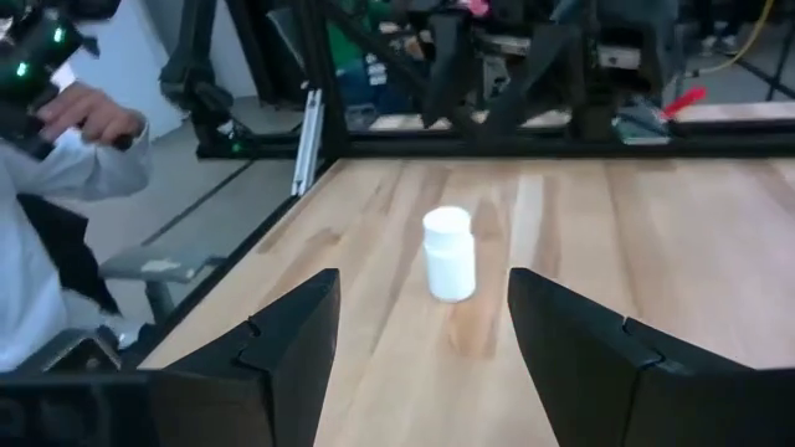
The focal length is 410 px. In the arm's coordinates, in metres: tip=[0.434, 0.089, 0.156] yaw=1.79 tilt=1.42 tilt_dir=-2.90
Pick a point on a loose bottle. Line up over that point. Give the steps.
Loose bottle: at (447, 252)
Where the gripper would land: below the image
Gap right in the image ≈ 0.010 m
Gap up in the image ≈ 0.172 m
Image right, in the arm's axes = (cos(yaw), sin(yaw)) = (cos(1.79), sin(1.79)) = (-0.217, 0.976)
Image up, in the arm's axes = (-sin(yaw), cos(yaw)) = (-0.976, -0.217)
Move = gap right · image right + gap up · image up = 0.010 · (-0.217, 0.976) + 0.172 · (-0.976, -0.217) = (-0.170, -0.028) m
Target = tip + move = (0.434, 0.089) + (-0.170, -0.028) = (0.264, 0.061) m
Length of the move = √((-0.170)² + (-0.028)²) = 0.172 m
Lined up before the move (within 0.02 m)? 0.172 ≥ 0.02, so no
